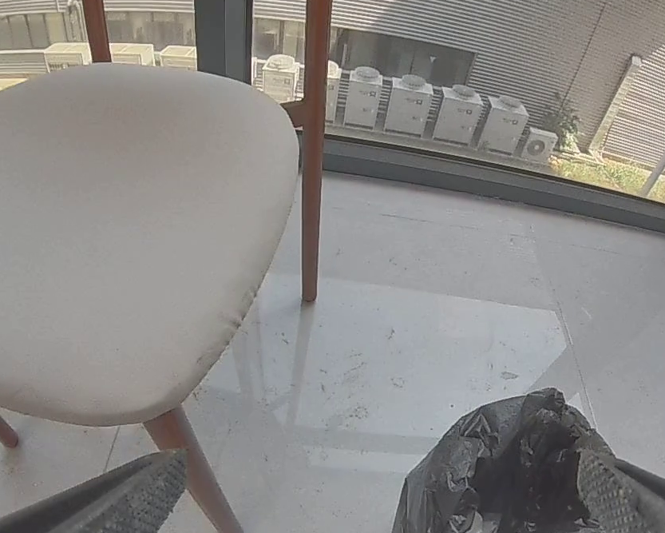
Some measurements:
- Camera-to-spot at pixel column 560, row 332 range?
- 78.7cm
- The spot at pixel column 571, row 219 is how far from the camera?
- 105.6cm
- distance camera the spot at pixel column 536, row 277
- 88.6cm
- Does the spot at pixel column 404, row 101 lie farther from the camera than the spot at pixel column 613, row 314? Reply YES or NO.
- YES
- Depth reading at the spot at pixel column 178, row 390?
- 19.8cm
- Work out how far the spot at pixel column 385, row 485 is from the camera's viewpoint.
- 56.2cm
